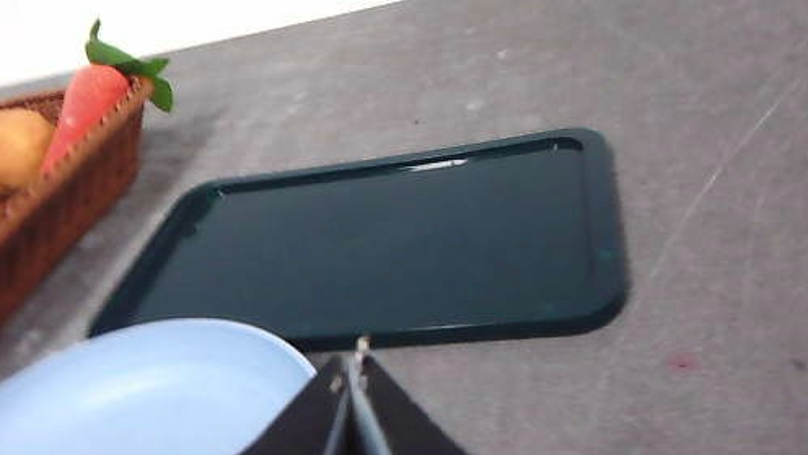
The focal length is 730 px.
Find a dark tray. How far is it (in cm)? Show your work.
Location: (487, 238)
Edge pixels: (114, 293), (618, 224)
Size in the image = √((618 − 114)² + (293 − 224)²) = 509 px
Physical size ≈ 26.7 cm
Distance from the camera = focal length × physical size ÷ size in the image = 730 × 26.7 ÷ 509 = 38.3 cm
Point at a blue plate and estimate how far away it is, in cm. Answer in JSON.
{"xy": [114, 426], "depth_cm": 31.7}
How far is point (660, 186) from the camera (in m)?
0.36
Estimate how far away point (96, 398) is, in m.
0.33
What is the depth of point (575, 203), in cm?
36.5
